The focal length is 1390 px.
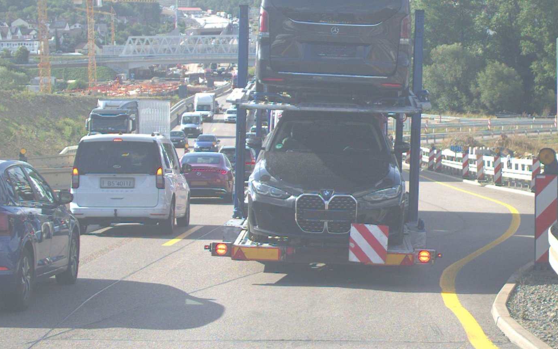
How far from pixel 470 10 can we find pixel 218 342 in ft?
20.7

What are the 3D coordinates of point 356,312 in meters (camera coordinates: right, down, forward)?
(0.76, 1.34, 13.49)

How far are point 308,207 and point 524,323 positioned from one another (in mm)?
3813

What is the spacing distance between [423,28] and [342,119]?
4.74ft

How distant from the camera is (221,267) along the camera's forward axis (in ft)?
60.3

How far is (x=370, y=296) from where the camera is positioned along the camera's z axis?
1491cm

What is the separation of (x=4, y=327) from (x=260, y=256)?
3.87 metres

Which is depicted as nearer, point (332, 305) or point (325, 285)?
point (332, 305)

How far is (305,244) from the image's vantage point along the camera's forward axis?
55.9 ft

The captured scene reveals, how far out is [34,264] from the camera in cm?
1292

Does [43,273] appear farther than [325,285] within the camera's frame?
No

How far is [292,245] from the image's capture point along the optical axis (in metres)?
16.1

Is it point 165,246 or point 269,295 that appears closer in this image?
point 269,295

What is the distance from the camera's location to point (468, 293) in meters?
15.3

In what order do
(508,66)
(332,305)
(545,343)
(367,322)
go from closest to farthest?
(545,343) → (367,322) → (332,305) → (508,66)

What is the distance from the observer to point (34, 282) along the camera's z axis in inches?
502

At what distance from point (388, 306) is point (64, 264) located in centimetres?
332

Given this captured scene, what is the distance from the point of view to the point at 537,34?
1592cm

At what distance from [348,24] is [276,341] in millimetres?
5474

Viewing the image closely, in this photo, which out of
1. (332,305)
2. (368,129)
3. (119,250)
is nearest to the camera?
(332,305)

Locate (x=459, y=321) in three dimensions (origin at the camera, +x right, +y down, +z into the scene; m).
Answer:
(1.68, 1.36, 12.85)

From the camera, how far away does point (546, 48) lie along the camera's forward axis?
1594 cm

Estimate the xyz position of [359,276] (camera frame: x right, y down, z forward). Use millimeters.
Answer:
(1014, 1277, 17424)
